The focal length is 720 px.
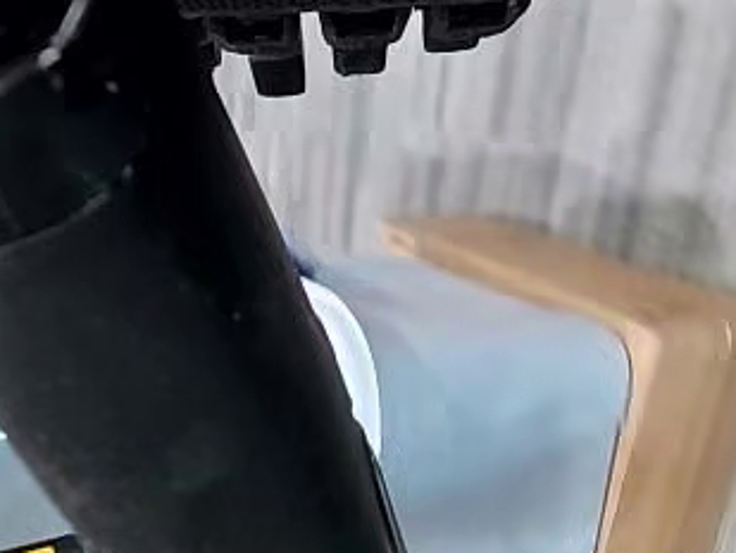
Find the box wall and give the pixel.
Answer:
(484, 463)

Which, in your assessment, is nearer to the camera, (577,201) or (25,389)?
(25,389)

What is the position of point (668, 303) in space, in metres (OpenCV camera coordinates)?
(0.260, 0.023, 0.666)

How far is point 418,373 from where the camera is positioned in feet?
1.496

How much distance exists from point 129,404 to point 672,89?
2.727ft

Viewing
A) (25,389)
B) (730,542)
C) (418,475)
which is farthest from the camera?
(730,542)

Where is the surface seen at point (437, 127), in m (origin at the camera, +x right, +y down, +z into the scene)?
(0.102, -0.228, 1.106)

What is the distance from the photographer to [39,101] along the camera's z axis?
4.6 centimetres

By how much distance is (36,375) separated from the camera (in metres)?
0.056

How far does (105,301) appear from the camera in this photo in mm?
54

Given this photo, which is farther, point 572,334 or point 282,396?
point 572,334

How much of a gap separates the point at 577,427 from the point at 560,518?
0.224ft

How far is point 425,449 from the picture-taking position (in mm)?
441

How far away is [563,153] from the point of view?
0.910 meters

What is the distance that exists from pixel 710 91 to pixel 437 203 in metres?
0.432

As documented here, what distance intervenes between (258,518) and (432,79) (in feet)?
3.580

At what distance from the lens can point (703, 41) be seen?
76.2 cm

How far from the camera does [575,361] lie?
0.562 meters
